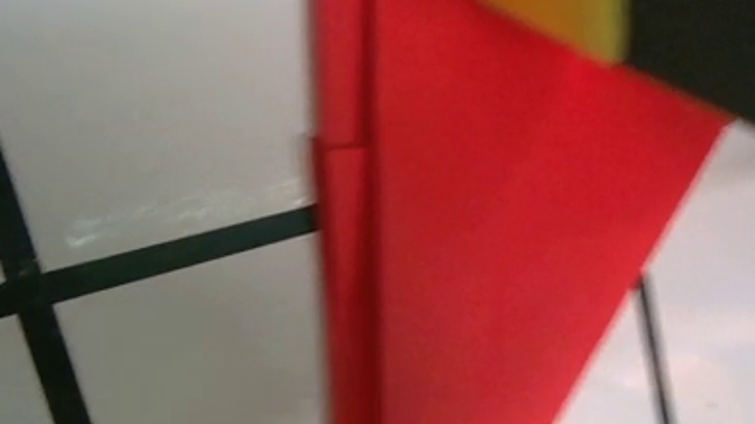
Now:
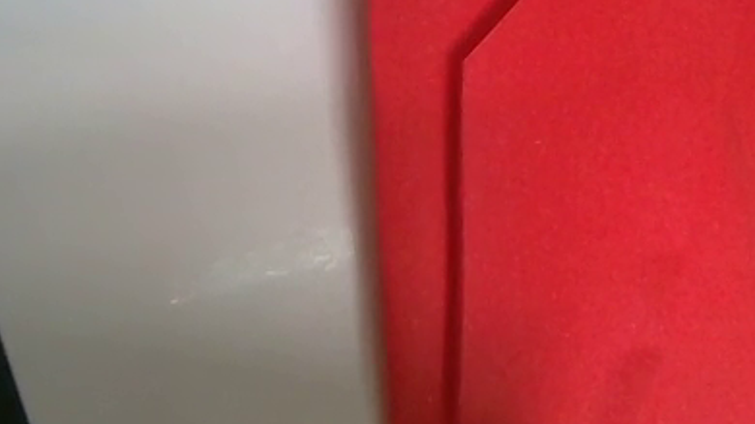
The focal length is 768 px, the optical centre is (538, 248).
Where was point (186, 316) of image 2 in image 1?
[104, 6]
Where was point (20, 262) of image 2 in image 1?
out of view
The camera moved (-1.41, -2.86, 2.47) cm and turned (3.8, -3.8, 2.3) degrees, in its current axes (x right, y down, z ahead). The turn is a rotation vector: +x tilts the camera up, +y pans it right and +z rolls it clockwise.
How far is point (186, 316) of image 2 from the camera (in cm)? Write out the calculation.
Same point in image 1: (104, 6)
Lens distortion: small
Corrected for the turn = (104, 6) rotated by (-3.8, 3.8, -2.3) degrees = (168, 84)
Shift in y = 84 − 316 = -232 px
Pixels from centre = 84 − 248 = -164 px
Depth = (focal length × move down − pixels from centre × move ahead) / shift = (768 × (-2.86) − (-164) × 2.47) / (-232) = (-2196.48 − (-405.08)) / (-232) = -1791.4 / (-232) = 7.7 cm
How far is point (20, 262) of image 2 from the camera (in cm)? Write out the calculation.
Same point in image 1: out of view, so can't triangulate
Estimated depth ≈ 6.8 cm
